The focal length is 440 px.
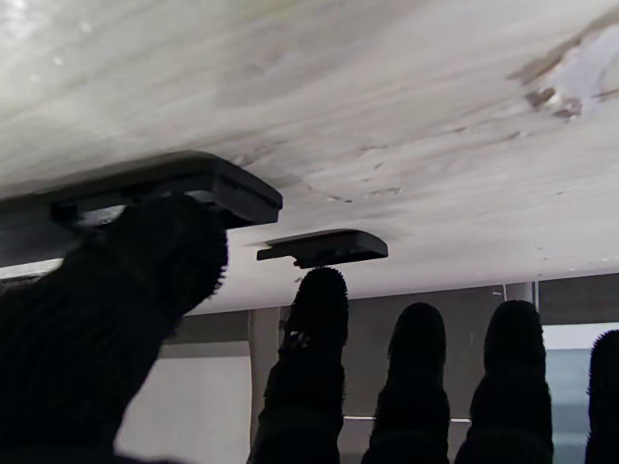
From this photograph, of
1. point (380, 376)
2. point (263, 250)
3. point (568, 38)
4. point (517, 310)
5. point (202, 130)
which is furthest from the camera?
point (380, 376)

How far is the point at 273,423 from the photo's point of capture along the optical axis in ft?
0.40

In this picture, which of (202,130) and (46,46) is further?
(202,130)

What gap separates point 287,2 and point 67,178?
0.10 meters

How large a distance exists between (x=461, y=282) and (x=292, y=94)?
0.35 m

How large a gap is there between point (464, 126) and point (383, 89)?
2.7 centimetres

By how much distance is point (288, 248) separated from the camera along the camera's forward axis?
0.719 ft

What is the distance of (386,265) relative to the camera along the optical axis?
291mm

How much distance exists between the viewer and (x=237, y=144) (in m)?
0.11

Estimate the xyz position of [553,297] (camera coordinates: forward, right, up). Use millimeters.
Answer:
(475, 286, -77)

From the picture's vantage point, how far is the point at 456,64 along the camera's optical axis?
79 mm

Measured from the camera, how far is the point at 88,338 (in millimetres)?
61

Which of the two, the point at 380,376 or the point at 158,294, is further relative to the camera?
the point at 380,376

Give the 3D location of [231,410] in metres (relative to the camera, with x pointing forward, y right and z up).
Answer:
(0.682, -0.113, -0.268)

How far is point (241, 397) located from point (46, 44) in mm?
662

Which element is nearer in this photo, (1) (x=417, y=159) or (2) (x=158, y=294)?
(2) (x=158, y=294)

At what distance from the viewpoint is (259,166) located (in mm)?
127

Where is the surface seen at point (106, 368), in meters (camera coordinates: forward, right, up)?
(0.062, -0.026, -0.018)

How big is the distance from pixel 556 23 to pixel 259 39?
0.163 ft

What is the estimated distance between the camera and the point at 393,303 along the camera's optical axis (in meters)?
0.55

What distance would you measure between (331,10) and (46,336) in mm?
59

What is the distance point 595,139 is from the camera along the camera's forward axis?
107mm

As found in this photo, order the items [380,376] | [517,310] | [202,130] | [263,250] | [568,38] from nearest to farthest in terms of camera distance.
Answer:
[568,38]
[202,130]
[517,310]
[263,250]
[380,376]
